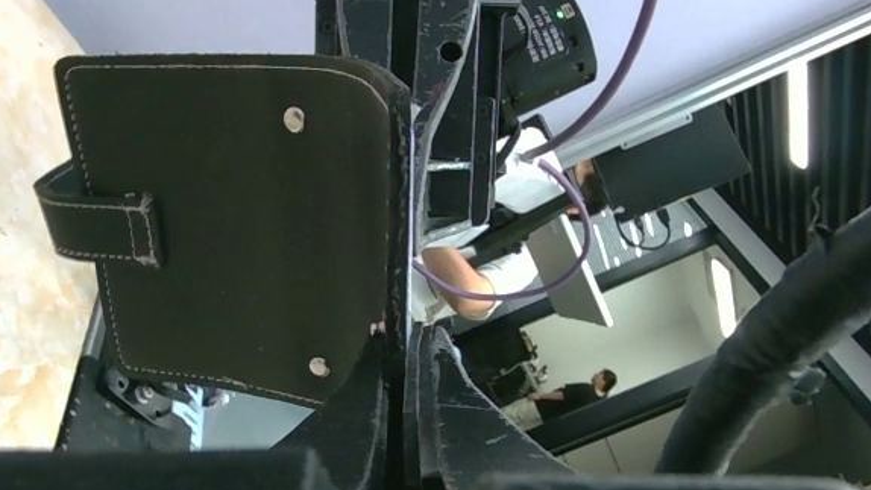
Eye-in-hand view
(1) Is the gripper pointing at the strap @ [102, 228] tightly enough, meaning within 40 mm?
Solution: No.
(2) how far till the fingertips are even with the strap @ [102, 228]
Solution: I'd say 0.027 m.
